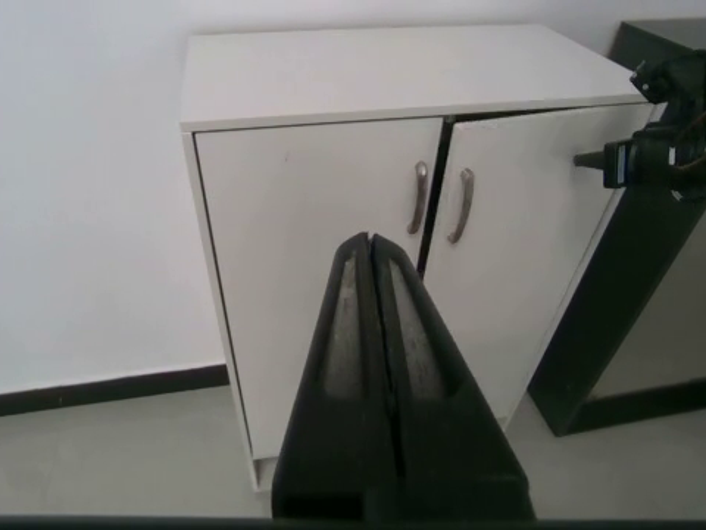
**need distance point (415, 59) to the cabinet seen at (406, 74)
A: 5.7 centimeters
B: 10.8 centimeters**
A

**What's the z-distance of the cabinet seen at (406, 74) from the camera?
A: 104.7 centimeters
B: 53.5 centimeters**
B

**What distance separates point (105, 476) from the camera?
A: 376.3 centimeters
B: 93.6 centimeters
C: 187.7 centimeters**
B

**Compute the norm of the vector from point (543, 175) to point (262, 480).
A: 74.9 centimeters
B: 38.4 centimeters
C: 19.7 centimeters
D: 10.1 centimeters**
A

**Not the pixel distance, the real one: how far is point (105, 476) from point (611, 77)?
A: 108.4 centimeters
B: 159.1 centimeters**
A

